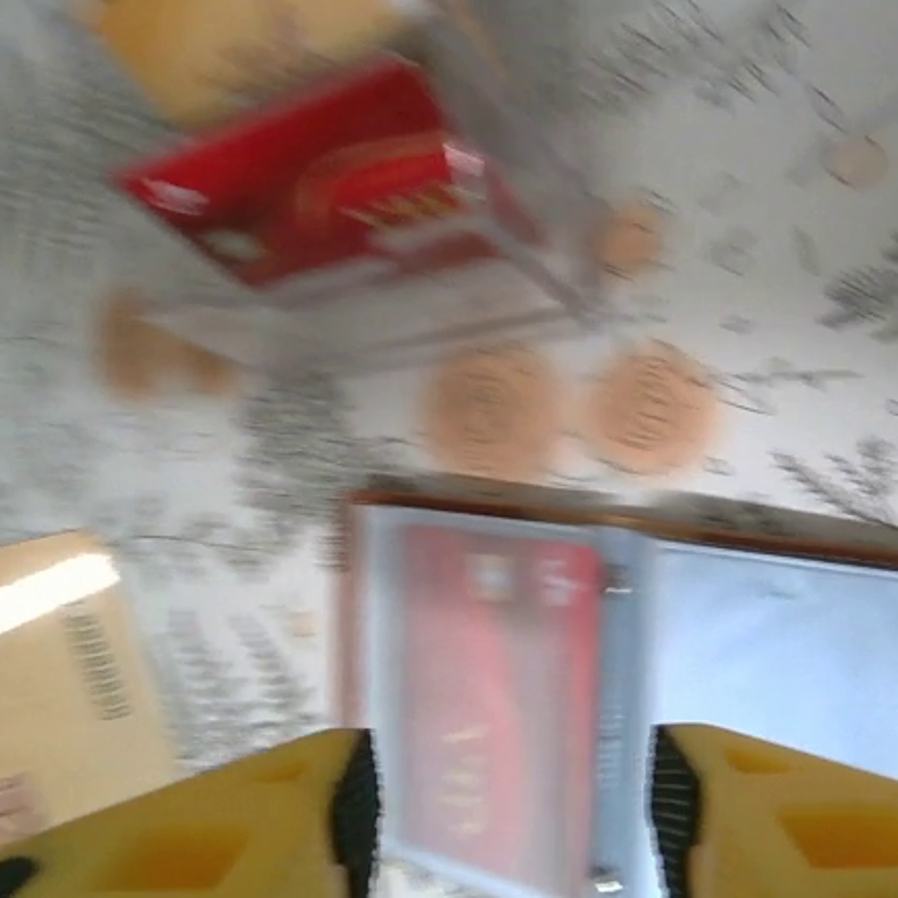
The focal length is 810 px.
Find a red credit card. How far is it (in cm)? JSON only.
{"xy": [497, 661], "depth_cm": 19.2}
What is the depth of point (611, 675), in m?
0.179
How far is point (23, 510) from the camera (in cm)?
32.0
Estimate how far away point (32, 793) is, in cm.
11.8
